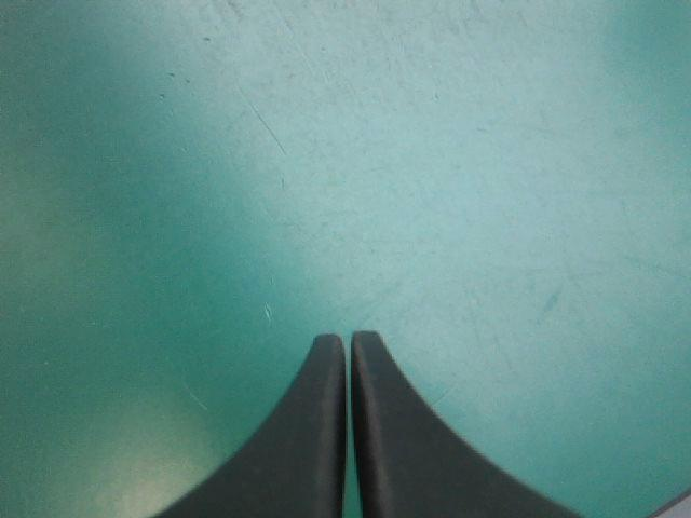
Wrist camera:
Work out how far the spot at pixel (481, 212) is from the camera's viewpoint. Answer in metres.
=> 0.286 m
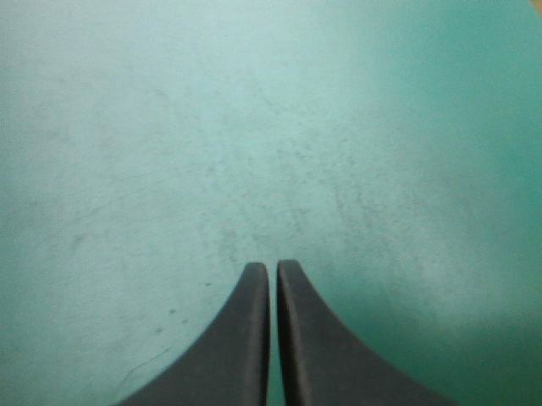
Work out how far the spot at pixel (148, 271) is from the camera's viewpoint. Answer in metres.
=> 0.279 m
